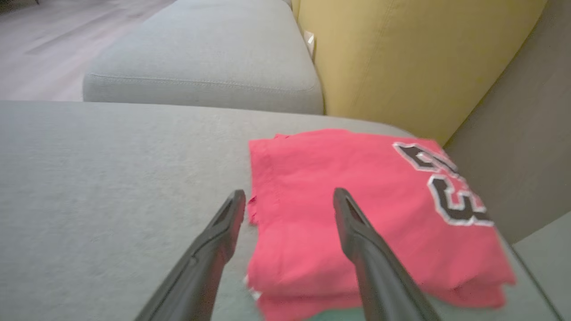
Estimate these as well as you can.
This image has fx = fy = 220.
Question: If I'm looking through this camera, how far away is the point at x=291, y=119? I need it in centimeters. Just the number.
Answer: 35.2

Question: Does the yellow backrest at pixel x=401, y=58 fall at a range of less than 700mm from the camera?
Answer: Yes

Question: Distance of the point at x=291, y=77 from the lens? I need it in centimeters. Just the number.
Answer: 51.5

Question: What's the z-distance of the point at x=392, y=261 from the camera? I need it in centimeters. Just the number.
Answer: 6.7

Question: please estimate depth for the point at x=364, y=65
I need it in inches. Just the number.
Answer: 16.5

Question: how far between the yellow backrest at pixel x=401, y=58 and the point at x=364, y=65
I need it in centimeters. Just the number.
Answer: 6.5

